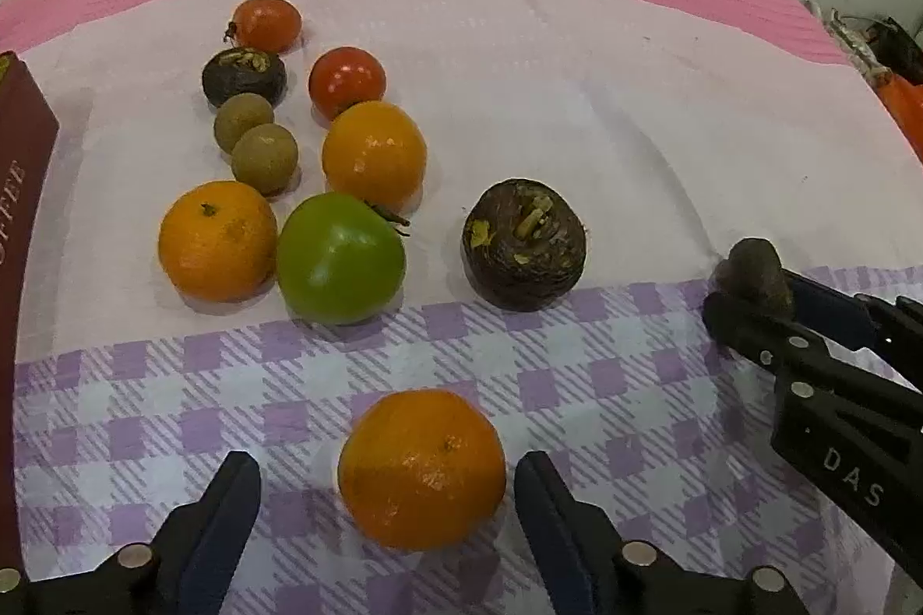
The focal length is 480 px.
**9 centimetres wide hole, the orange pass or not**
yep

